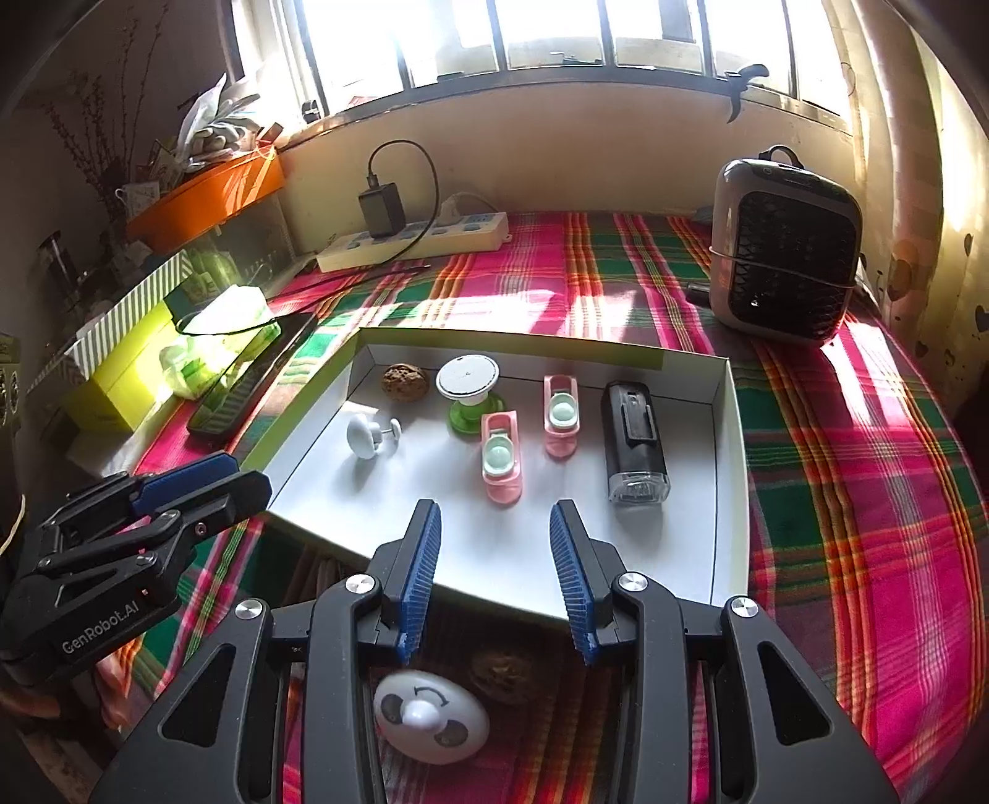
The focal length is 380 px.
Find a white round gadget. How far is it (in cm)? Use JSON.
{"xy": [430, 718], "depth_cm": 9.9}
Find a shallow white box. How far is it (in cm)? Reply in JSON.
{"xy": [733, 458], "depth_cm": 14.6}
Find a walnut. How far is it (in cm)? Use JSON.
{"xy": [405, 381], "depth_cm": 22.5}
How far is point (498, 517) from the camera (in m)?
0.176
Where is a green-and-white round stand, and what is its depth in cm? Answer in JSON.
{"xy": [468, 387], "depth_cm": 19.5}
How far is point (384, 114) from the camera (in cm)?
40.1
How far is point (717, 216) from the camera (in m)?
0.205
